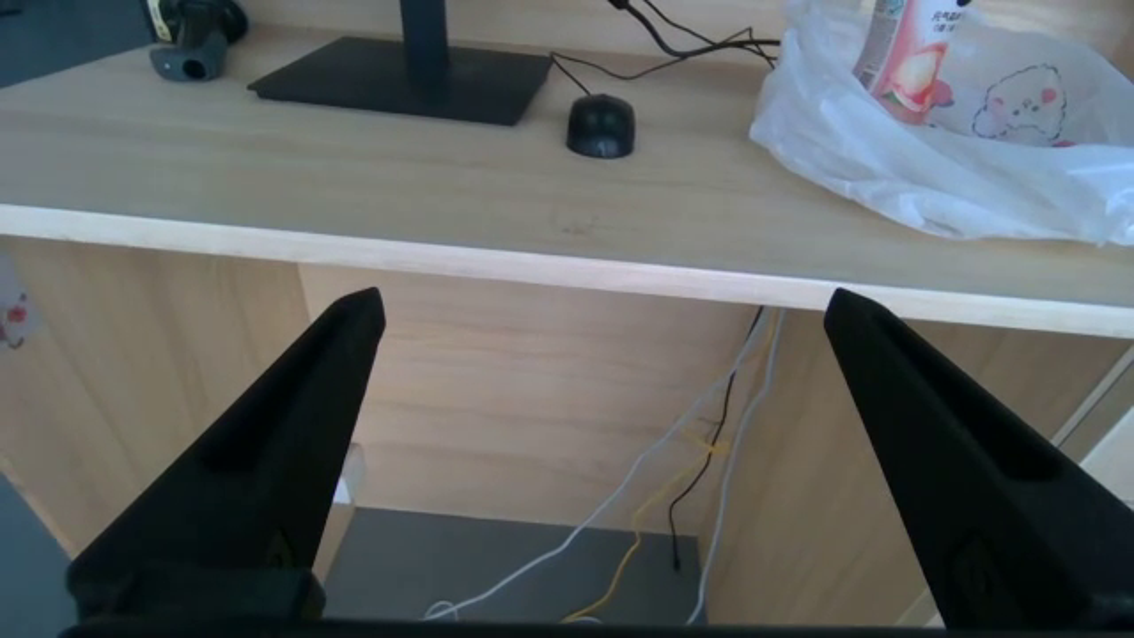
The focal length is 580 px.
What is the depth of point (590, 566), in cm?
112.8
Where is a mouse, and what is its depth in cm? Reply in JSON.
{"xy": [599, 124], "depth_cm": 40.8}
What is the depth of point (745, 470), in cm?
92.7
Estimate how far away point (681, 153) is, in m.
0.429
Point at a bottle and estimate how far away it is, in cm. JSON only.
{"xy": [899, 62], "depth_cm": 41.0}
